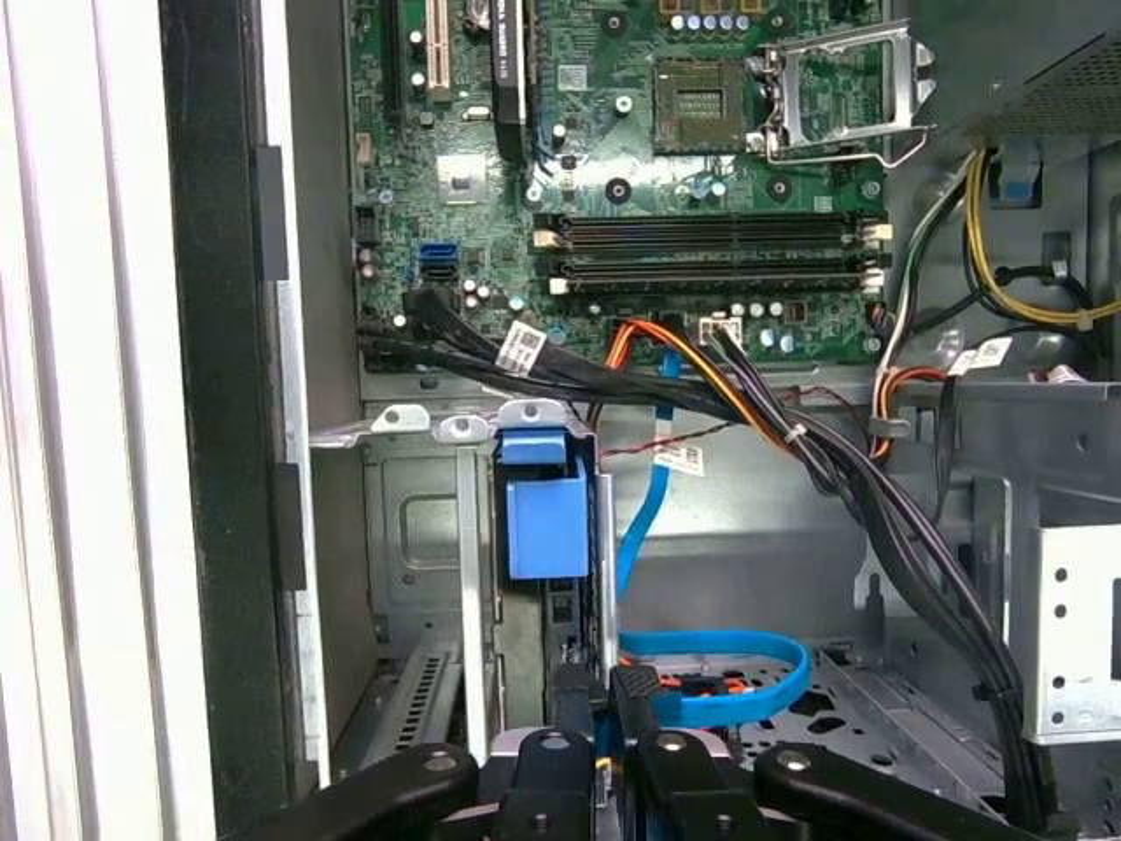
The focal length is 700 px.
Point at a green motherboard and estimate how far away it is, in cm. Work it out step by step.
Pixel: (627, 205)
Endpoints: (352, 181), (881, 181)
Apparent size = 881 - 352 = 529 px
True size: about 24.5 cm
Depth = focal length * true size / apparent size = 700 * 24.5 / 529 = 32.4 cm
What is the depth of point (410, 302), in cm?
28.4
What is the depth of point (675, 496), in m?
0.349
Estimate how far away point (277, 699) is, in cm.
16.9
